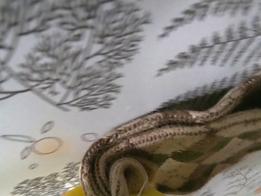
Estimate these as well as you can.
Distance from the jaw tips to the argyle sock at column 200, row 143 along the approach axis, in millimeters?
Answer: 5 millimeters along the approach axis.
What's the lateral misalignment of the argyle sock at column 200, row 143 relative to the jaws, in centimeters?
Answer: That's 3.2 centimeters to the right.
